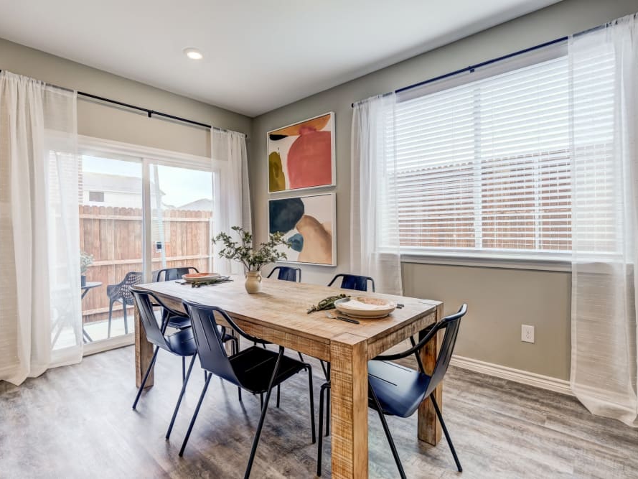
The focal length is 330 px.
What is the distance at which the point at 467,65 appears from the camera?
2.72m

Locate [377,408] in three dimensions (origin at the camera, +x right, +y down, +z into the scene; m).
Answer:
(0.23, 0.68, 1.36)

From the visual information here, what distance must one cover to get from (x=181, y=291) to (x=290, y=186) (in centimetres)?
208

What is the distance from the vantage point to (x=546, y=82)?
241cm

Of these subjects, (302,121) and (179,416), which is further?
(302,121)

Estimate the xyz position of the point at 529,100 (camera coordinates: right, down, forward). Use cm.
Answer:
(153, -101, 248)

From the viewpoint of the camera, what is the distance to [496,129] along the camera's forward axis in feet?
8.60

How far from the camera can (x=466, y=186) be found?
9.09 feet

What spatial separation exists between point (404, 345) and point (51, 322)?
120 inches

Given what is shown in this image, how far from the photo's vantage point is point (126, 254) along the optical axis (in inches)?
132

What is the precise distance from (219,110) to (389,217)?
2523 millimetres

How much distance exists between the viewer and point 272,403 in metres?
2.20

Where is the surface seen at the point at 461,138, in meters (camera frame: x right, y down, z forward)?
(1.17, -0.83, 2.79)

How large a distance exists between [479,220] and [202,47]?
8.75 feet

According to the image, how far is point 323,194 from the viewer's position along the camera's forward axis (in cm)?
366

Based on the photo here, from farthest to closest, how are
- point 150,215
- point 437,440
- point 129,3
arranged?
point 150,215, point 129,3, point 437,440

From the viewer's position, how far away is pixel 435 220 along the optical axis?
295 centimetres

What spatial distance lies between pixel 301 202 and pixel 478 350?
7.55ft

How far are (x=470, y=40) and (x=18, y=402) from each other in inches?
167

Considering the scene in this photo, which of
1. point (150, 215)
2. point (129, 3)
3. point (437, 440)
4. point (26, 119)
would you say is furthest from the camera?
point (150, 215)

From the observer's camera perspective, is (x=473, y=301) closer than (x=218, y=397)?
No

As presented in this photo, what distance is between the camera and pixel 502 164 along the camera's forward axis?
2.60 m

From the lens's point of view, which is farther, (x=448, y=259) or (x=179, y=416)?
(x=448, y=259)
